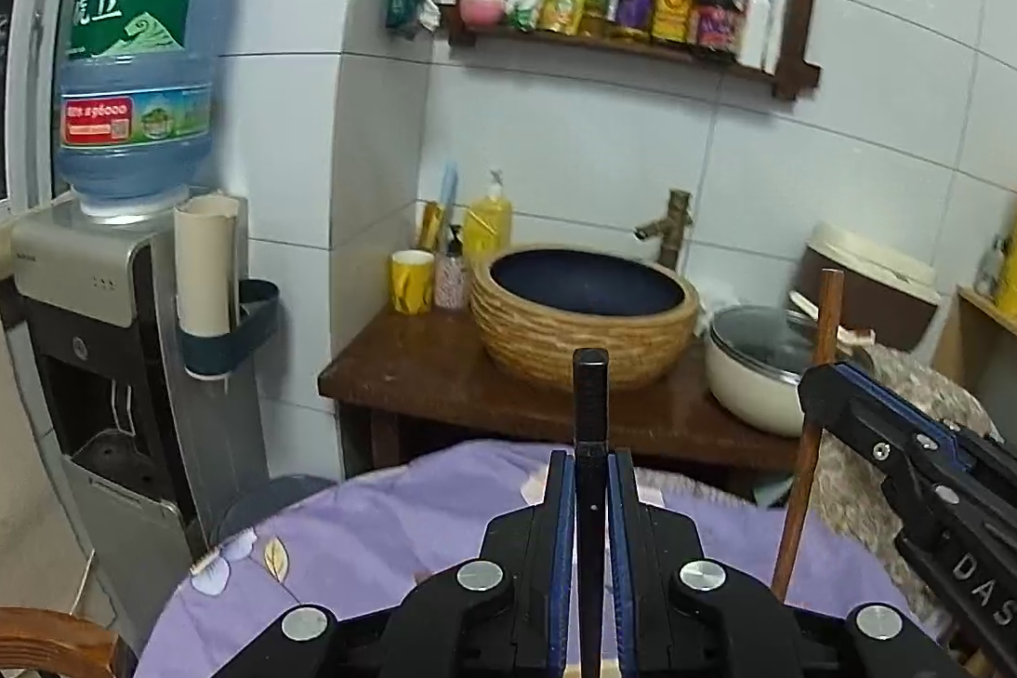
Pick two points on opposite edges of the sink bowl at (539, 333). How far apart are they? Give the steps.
True size ≈ 35.2 cm
Opposite edges: (471, 300), (690, 340)
Apparent size = √((690 − 471)² + (340 − 300)²) = 223 px
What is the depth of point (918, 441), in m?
0.13
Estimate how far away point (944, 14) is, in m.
0.97
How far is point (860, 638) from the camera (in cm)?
6.1
